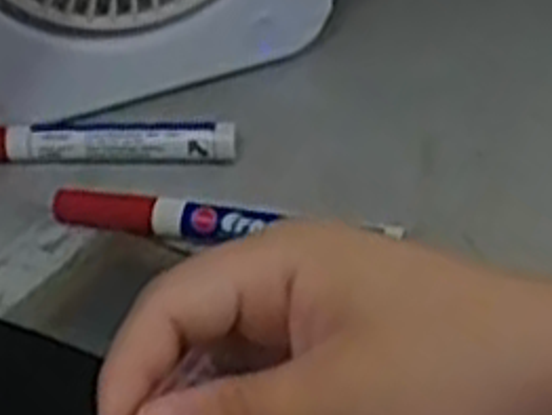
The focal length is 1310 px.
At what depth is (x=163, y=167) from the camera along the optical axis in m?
0.568

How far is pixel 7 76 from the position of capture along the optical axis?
571 mm

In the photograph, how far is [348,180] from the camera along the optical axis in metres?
0.555

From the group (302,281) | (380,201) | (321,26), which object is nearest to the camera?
(302,281)

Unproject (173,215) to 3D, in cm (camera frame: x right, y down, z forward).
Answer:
(-4.0, 0.3, 51.5)

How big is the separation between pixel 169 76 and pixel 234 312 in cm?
28.6

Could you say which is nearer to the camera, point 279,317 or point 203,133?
point 279,317

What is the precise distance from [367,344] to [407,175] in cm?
23.4

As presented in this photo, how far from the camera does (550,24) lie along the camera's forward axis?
69.7 centimetres

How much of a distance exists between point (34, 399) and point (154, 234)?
0.324 ft

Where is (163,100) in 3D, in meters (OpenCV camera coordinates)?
(-0.053, -0.051, 0.613)

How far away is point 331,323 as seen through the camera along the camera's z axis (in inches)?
13.13

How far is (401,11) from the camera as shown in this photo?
68.0 centimetres

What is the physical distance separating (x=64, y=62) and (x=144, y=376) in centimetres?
27.8

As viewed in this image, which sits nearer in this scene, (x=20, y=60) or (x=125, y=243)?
(x=125, y=243)

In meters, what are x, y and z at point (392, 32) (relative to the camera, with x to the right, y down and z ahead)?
(0.059, -0.088, 0.662)

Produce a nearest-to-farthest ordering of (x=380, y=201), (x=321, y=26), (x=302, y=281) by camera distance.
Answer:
(x=302, y=281) → (x=380, y=201) → (x=321, y=26)

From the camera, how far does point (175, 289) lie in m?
0.345

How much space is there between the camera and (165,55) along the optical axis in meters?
0.605

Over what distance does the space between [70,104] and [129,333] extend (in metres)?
0.269

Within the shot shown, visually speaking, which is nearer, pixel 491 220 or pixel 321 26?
pixel 491 220

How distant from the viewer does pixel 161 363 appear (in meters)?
0.337
